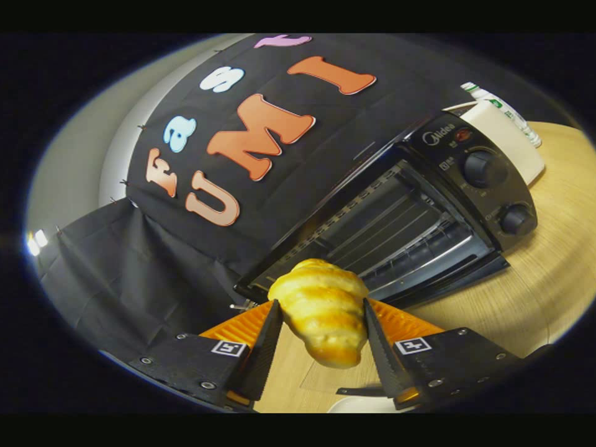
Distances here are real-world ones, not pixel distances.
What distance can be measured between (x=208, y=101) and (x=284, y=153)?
16.84 inches

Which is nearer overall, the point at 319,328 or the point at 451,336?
the point at 451,336

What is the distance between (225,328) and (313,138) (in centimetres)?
67.1

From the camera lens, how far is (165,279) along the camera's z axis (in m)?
0.897

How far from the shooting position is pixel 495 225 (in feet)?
0.379

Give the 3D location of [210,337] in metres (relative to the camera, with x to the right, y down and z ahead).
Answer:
(-0.048, 0.067, 0.083)

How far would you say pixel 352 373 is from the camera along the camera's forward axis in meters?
0.194

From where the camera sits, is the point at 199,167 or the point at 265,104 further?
the point at 199,167

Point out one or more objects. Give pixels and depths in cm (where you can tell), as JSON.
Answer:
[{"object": "oven", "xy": [415, 211]}, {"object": "worktop", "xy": [564, 248]}, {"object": "box", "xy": [508, 139]}, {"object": "croissant", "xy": [321, 313], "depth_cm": 11.1}]

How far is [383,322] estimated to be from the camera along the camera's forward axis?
94 mm

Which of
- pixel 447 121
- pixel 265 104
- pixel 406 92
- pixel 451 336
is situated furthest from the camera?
pixel 265 104

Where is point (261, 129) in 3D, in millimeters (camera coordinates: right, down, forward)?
(-138, -382, 645)

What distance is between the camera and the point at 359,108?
534 mm

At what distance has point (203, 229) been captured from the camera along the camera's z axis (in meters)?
0.985

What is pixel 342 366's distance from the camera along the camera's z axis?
0.296 ft

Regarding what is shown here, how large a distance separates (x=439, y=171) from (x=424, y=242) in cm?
12.3

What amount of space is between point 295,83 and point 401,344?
75.8 centimetres

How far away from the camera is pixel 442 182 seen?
0.121 metres
